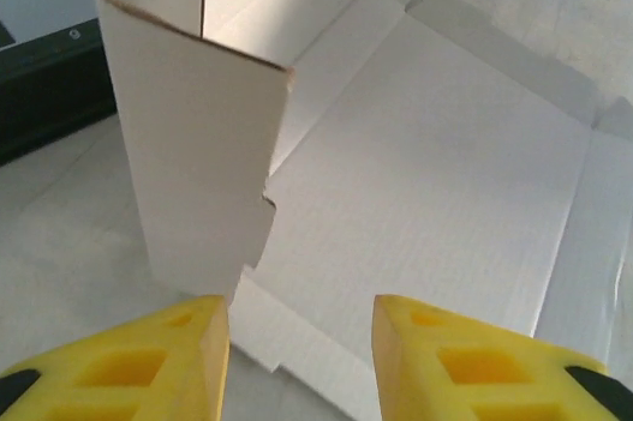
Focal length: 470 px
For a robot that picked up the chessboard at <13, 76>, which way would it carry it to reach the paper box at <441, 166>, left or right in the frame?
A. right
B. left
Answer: A
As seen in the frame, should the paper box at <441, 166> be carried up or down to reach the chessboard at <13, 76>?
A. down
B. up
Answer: B
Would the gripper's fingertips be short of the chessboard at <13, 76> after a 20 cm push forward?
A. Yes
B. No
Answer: B
